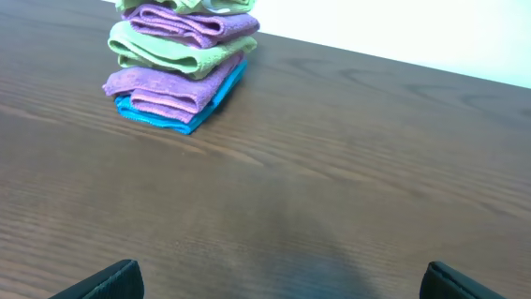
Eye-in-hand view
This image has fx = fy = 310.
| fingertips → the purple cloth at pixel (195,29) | 295 millimetres. |
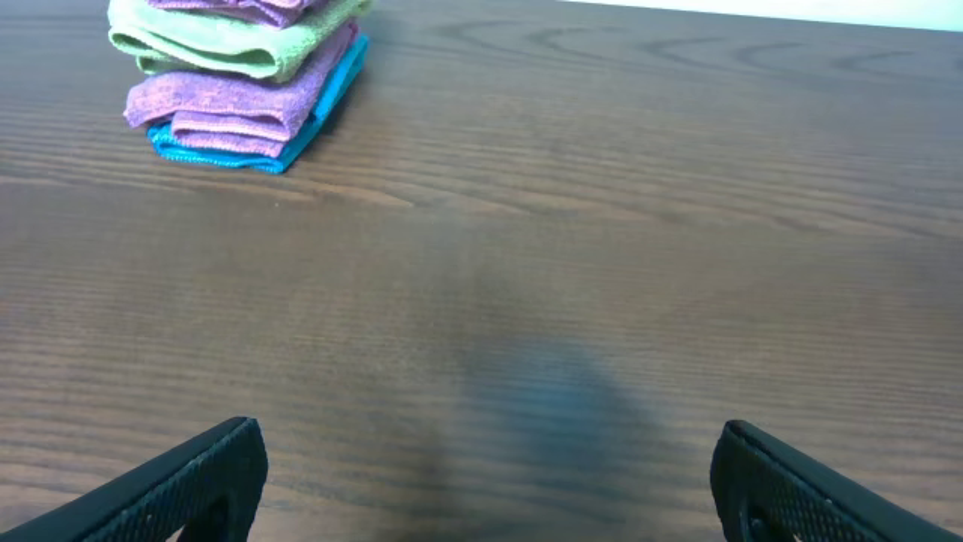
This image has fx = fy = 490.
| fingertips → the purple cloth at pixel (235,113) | 288 millimetres. |
